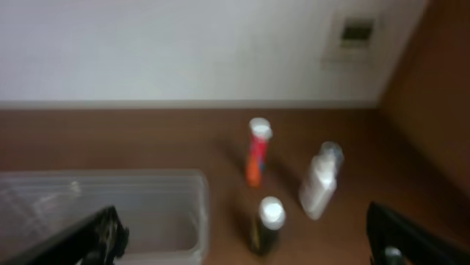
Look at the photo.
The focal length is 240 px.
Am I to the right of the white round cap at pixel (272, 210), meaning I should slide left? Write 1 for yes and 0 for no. 0
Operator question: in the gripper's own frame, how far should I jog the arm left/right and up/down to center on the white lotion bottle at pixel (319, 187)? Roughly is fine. right: 14 centimeters and down: 18 centimeters
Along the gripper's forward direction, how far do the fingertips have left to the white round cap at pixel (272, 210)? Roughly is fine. 18 centimeters
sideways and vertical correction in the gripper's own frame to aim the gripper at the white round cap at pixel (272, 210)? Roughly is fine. right: 5 centimeters and down: 16 centimeters
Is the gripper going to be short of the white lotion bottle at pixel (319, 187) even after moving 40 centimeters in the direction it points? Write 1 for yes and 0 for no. 0
